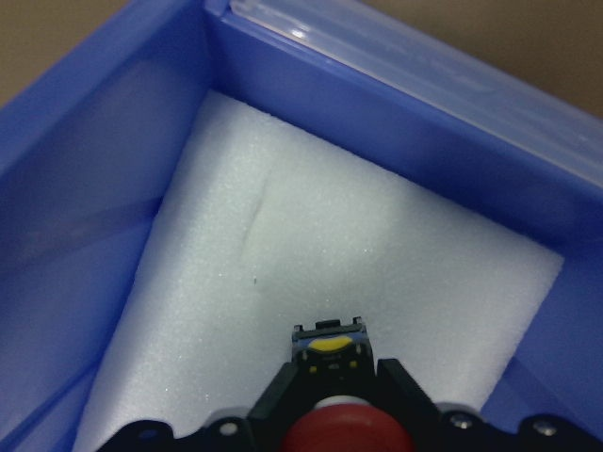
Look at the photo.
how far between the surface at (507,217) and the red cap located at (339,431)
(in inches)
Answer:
Roughly 5 in.
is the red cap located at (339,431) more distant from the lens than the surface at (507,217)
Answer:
no
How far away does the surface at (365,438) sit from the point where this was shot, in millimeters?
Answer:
111 mm.
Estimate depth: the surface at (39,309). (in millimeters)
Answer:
The camera is 129 mm from the surface at (39,309).
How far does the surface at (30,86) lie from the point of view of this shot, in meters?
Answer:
The camera is 0.10 m from the surface at (30,86).
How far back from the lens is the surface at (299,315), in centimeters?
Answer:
Roughly 20 cm.
